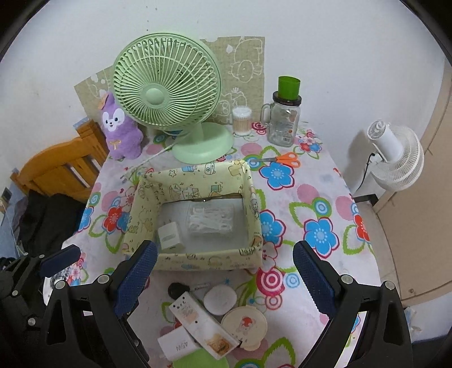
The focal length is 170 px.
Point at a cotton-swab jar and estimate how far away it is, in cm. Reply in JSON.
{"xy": [241, 120], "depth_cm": 44.9}
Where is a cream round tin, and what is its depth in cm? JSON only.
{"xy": [243, 325], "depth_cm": 21.5}
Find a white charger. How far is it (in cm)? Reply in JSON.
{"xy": [168, 234], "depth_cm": 29.3}
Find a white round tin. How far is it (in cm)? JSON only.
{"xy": [219, 298], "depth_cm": 23.8}
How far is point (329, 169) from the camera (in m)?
0.394
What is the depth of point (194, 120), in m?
0.330
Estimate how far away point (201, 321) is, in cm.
21.1
